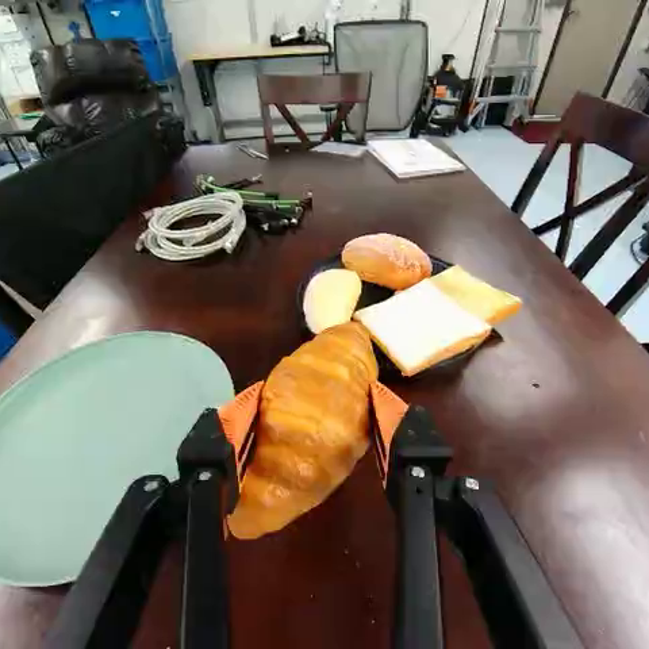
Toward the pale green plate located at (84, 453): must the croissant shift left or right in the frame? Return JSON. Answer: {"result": "left"}
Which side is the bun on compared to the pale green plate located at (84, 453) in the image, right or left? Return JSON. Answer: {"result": "right"}
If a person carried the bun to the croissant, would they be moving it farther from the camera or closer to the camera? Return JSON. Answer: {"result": "closer"}
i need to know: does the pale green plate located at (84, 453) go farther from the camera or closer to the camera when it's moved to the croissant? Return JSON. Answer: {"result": "closer"}
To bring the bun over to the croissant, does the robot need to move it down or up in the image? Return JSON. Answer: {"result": "down"}
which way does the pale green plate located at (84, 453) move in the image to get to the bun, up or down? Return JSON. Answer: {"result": "up"}
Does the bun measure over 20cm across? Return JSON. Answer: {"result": false}
